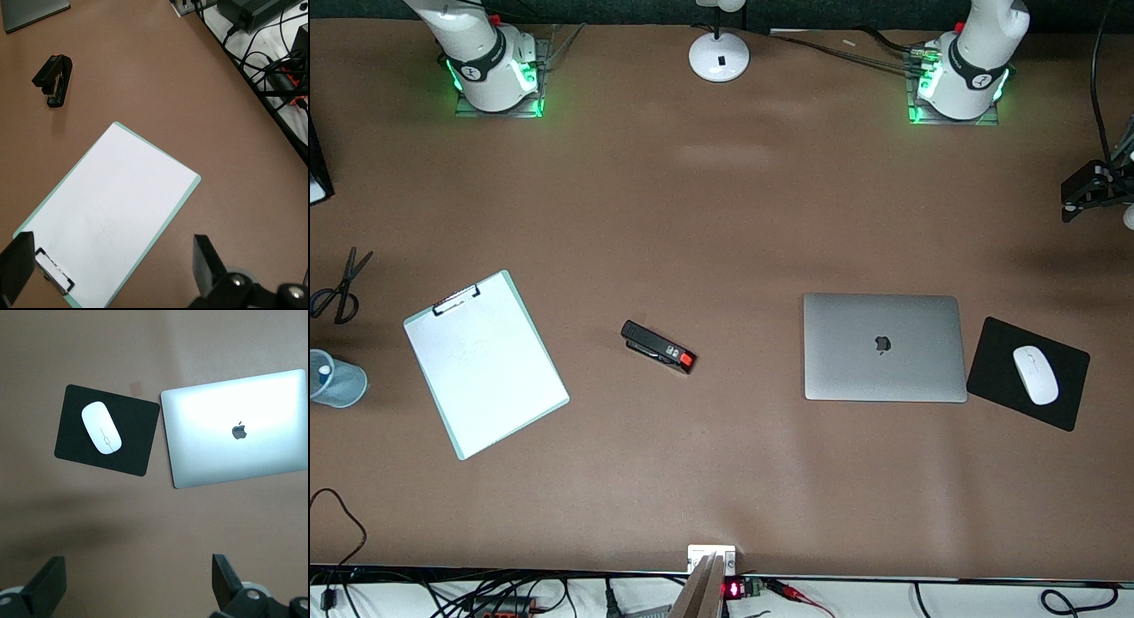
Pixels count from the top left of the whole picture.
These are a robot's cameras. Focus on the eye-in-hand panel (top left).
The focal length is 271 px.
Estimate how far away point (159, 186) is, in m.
0.50
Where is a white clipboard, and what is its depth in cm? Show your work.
Location: (112, 217)
Opposite edges: (61, 268), (153, 145)
Apparent size = √((153 - 61)² + (268 - 145)²) = 154 px
Actual size ≈ 28.1 cm
Depth = focal length · actual size / apparent size = 271 · 28.1 / 154 = 49.4 cm
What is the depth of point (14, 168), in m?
0.58
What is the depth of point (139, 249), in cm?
45.9
